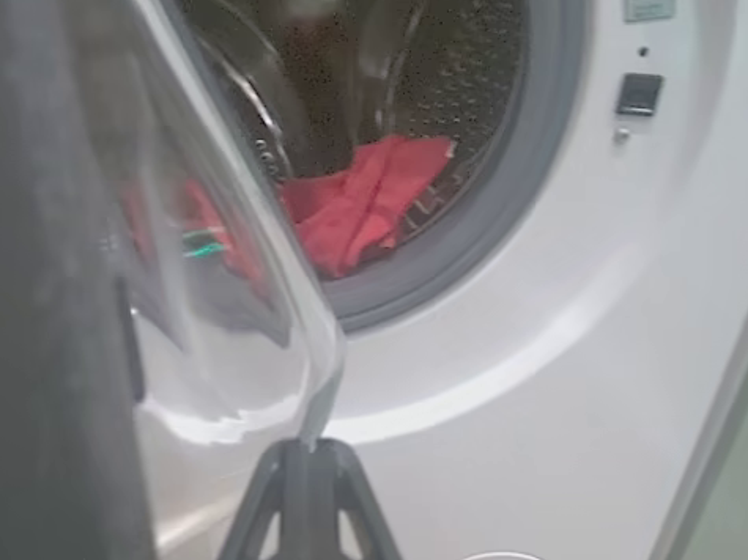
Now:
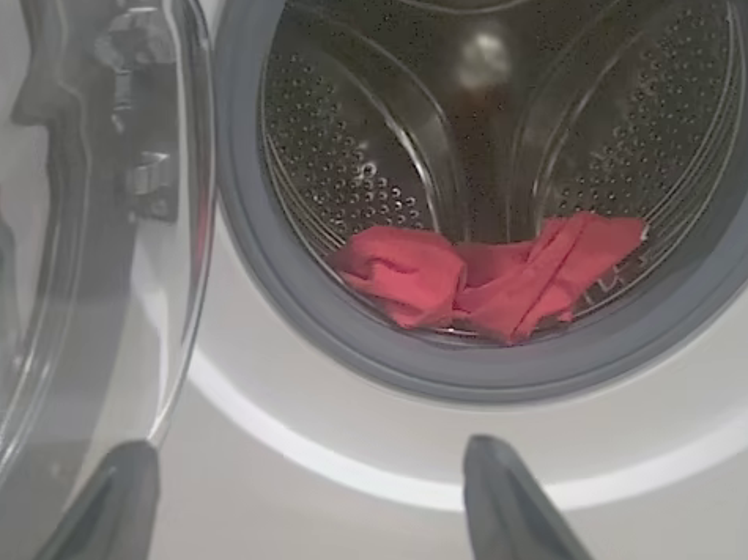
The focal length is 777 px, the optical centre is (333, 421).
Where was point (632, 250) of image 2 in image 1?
[441, 169]
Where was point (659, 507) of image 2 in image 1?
[494, 420]
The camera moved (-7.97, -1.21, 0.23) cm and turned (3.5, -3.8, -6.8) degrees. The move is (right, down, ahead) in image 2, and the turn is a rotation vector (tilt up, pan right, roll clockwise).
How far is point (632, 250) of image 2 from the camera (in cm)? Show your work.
In image 1: (441, 169)
Lens distortion: small
Without the rotation = (441, 169) rotated by (-3.5, 3.8, 6.8) degrees = (518, 235)
Shift in x = 518 - 632 = -114 px
Pixels from centre = 518 - 333 = 185 px
Depth = (focal length * move right - pixels from centre * move ahead) / shift = (777 * (-7.97) - 185 * 0.23) / (-114) = (-6192.69 - 42.55) / (-114) = -6235.24 / (-114) = 54.7 cm
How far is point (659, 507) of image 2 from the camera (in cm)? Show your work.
In image 1: (494, 420)
Lens distortion: small
Without the rotation = (494, 420) rotated by (-3.5, 3.8, 6.8) degrees = (545, 490)
Shift in x = 545 - 659 = -114 px
Pixels from centre = 545 - 333 = 212 px
Depth = (focal length * move right - pixels from centre * move ahead) / shift = (777 * (-7.97) - 212 * 0.23) / (-114) = (-6192.69 - 48.76) / (-114) = -6241.45 / (-114) = 54.7 cm
